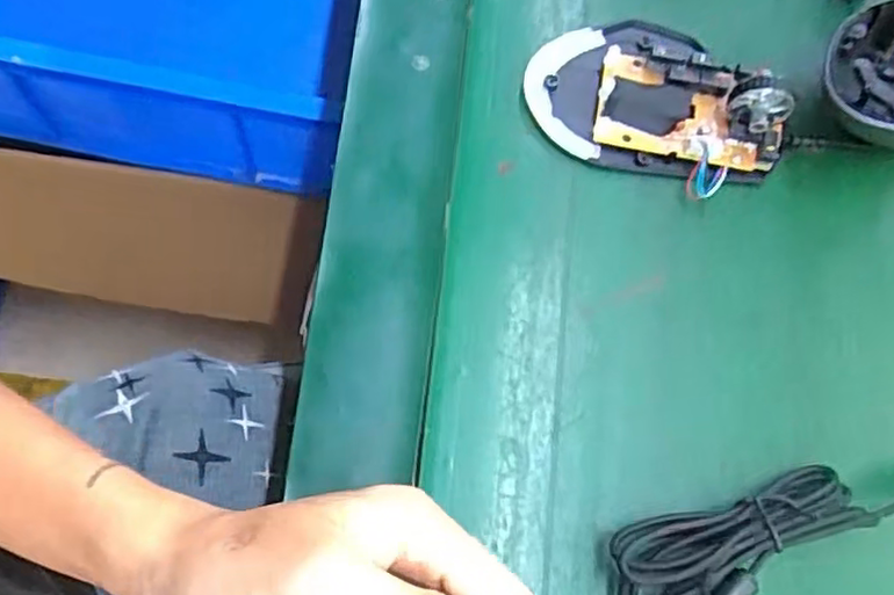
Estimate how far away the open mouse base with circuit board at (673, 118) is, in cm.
31.9
